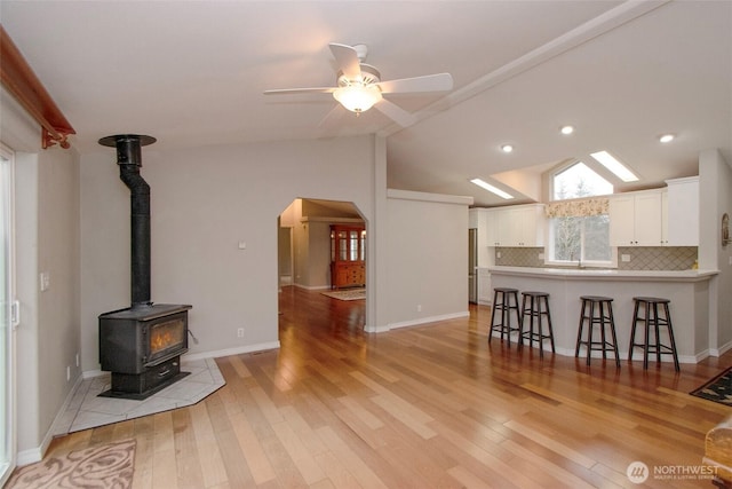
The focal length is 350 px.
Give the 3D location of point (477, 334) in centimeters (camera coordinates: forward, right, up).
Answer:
(549, 174, -141)

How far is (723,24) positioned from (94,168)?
5.90 m

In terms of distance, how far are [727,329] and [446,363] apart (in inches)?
154

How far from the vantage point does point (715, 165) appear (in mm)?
4426

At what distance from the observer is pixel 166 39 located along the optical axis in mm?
1883

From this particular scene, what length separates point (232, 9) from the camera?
1753mm

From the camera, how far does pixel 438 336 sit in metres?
5.43

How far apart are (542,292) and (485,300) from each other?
10.4 feet

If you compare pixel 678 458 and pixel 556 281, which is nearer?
pixel 678 458

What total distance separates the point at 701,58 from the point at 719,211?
2347mm

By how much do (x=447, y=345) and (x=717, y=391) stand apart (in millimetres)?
2715

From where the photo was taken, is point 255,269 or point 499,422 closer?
point 499,422

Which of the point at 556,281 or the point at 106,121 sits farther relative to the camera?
the point at 556,281

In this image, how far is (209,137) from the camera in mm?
4020

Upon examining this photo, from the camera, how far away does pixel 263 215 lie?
4.78 m

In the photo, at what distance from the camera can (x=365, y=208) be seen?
18.9ft

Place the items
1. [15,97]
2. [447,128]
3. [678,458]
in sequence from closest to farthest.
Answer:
[15,97] → [678,458] → [447,128]

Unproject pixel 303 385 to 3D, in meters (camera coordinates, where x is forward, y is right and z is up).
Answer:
(3.56, -0.63, -1.42)

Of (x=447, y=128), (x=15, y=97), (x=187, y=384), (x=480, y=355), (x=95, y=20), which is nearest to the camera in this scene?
(x=95, y=20)

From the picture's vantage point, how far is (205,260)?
14.4 feet

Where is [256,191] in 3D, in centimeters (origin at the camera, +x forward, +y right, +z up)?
(473, -146, 71)

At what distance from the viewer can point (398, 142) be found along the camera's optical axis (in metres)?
6.20

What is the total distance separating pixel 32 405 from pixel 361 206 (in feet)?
14.3
